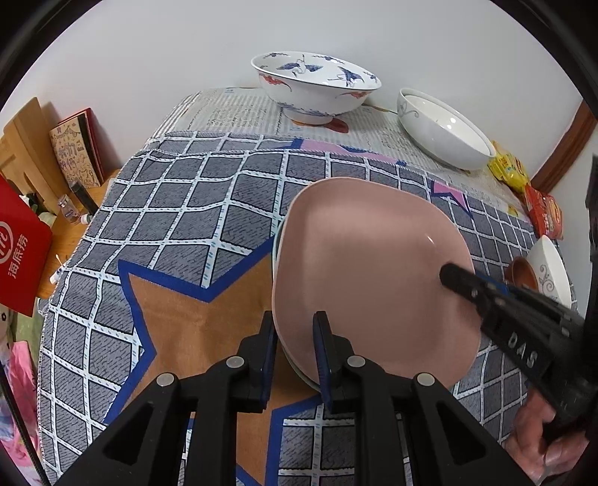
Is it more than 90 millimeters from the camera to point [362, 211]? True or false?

true

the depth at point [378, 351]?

136 millimeters

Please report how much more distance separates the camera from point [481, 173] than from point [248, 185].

131 millimeters

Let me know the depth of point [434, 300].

153 millimeters

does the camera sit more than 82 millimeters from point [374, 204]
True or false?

true

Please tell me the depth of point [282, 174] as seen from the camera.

202 millimeters

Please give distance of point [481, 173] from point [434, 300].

375 millimeters

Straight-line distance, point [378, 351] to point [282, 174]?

167 millimeters

